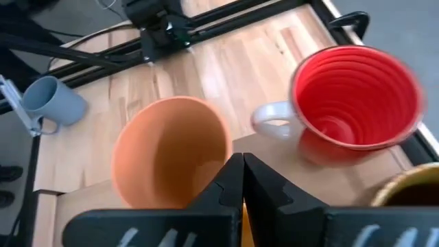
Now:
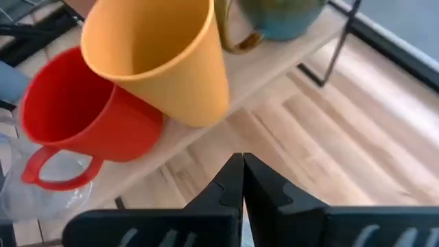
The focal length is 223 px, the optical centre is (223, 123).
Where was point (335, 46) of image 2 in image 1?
hidden
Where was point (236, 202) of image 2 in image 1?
on the gripper
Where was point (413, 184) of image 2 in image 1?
out of view
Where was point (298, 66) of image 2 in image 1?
hidden
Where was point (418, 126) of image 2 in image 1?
out of view
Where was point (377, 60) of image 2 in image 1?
out of view
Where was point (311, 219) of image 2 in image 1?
on the gripper
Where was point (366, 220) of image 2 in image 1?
on the gripper
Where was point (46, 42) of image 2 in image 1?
[113, 71]
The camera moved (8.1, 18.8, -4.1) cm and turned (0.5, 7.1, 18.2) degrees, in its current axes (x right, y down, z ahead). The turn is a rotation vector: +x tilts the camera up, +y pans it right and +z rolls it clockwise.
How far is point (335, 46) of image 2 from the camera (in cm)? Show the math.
In image 1: hidden, so can't triangulate
Depth ≈ 39.9 cm
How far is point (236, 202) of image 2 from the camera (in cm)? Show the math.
In image 1: it moves with the camera, so can't triangulate
Depth ≈ 6.0 cm
